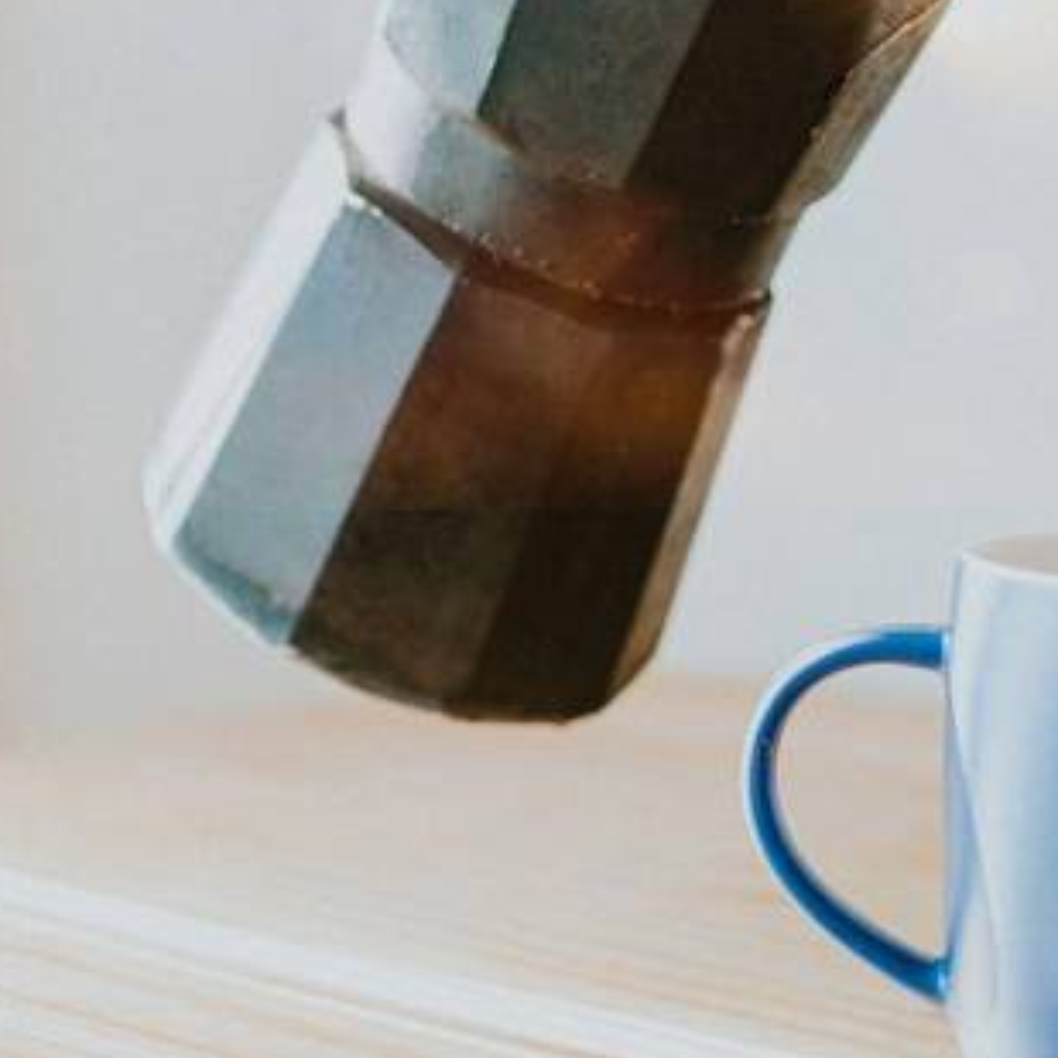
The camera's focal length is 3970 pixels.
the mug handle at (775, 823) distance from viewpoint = 23.1 in
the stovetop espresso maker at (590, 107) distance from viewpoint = 24.5 in
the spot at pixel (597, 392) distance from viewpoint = 25.7 in
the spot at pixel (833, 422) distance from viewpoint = 36.6 in
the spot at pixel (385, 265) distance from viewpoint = 25.6 in
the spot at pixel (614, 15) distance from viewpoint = 24.1 in
